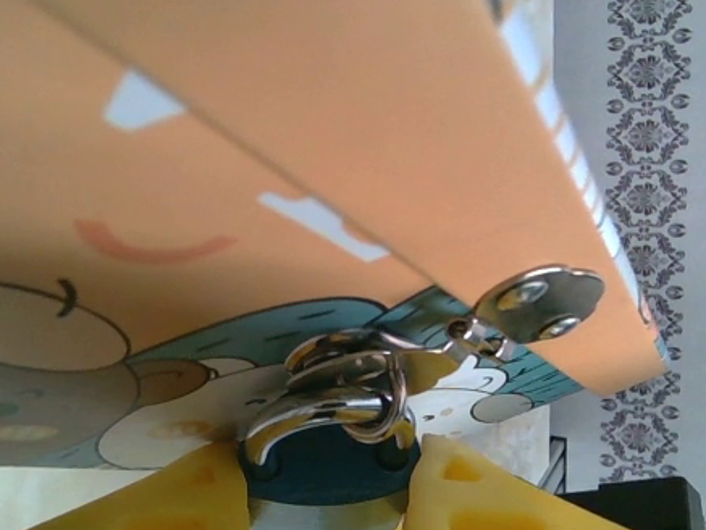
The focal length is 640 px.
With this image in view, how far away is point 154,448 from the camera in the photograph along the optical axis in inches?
3.90

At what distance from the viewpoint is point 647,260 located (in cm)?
62.6

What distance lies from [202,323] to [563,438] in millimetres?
687

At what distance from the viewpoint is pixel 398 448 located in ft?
0.27

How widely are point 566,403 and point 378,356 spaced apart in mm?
657

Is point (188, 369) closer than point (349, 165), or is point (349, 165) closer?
point (349, 165)

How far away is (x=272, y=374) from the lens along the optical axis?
0.08 meters

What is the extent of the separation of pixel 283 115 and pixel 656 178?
64.6 cm

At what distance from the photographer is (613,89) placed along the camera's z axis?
0.62 metres

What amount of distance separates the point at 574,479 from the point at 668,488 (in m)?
0.56

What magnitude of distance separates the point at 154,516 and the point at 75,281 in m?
0.03

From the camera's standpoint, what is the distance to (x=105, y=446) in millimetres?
95

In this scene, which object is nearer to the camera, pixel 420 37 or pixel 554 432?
pixel 420 37

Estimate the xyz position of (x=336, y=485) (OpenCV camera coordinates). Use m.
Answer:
(-0.002, 0.027, 0.079)

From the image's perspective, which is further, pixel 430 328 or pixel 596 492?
pixel 596 492

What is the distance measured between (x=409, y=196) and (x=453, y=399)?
0.208 ft

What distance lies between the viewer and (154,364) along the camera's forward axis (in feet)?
0.23

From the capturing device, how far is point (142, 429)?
0.297 feet

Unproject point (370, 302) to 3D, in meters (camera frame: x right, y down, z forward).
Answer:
(0.002, 0.004, 0.067)

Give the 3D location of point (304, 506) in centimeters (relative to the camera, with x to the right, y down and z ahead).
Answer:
(-0.6, 2.9, 7.7)

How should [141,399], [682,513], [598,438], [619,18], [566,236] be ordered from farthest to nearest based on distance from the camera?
[598,438], [619,18], [682,513], [141,399], [566,236]

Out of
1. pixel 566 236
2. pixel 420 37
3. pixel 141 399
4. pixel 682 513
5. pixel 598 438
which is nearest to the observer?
pixel 420 37

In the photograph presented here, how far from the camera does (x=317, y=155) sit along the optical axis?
0.149ft
